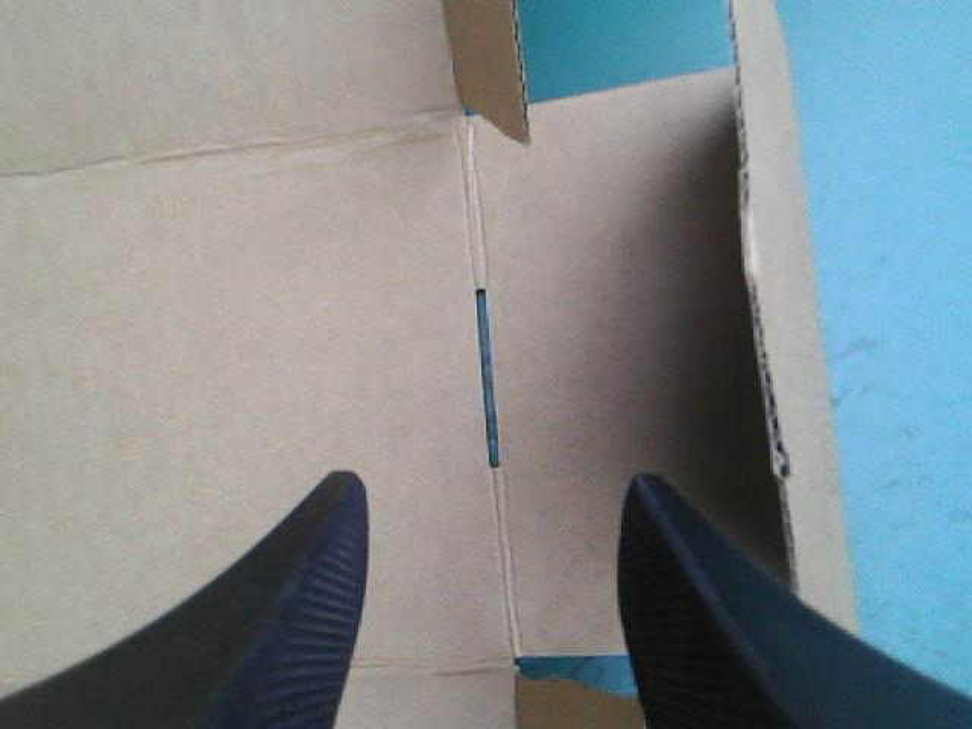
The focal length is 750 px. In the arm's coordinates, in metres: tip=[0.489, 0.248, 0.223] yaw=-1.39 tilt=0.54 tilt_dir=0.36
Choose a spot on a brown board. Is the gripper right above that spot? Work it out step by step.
Brown board: pixel (228, 306)
Going straight down, the gripper lands at: (527, 492)
Gap right in the picture ≈ -0.107 m
Gap up in the picture ≈ 0.063 m
Picture right, in the arm's axes = (cos(yaw), sin(yaw)) = (cos(-1.39), sin(-1.39)) = (0.180, -0.984)
Picture up, in the arm's axes = (-sin(yaw), cos(yaw)) = (0.984, 0.180)
Move = gap right * picture right + gap up * picture up = -0.107 * (0.180, -0.984) + 0.063 * (0.984, 0.180) = (0.043, 0.117) m
New position = tip + move = (0.489, 0.248) + (0.043, 0.117) = (0.532, 0.365) m
Length of the move = sqrt(0.043^2 + 0.117^2) = 0.125 m
Lined up (within 0.02 m)? 0.125 >= 0.02, so no
